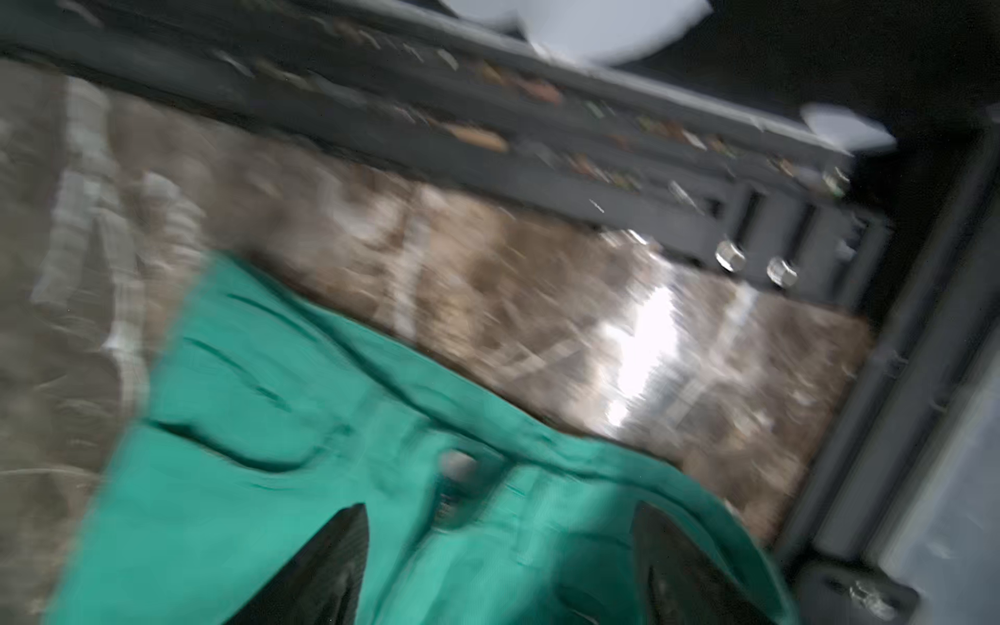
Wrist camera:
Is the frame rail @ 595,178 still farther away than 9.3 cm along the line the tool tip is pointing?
yes
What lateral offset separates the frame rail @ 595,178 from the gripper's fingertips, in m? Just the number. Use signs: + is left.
-0.05
